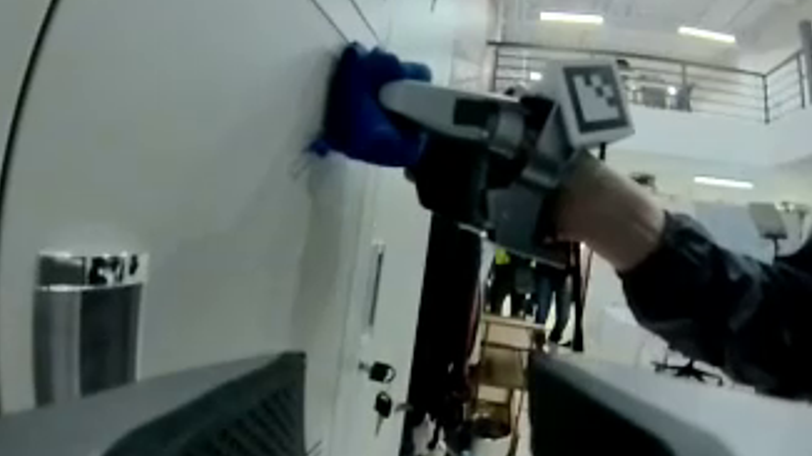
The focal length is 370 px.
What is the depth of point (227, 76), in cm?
15.5
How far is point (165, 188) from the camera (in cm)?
12.9
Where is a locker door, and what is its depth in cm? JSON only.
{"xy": [165, 76], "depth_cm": 12.3}
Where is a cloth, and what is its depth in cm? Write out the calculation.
Position in the image: (364, 103)
Endpoints: (363, 160), (390, 53)
Span in the image = sqrt((390 - 363)**2 + (160 - 53)**2) = 110 px
Real span ~ 7.6 cm
Depth = focal length * real span / span in the image = 370 * 7.6 / 110 = 25.6 cm
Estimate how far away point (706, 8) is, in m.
4.071
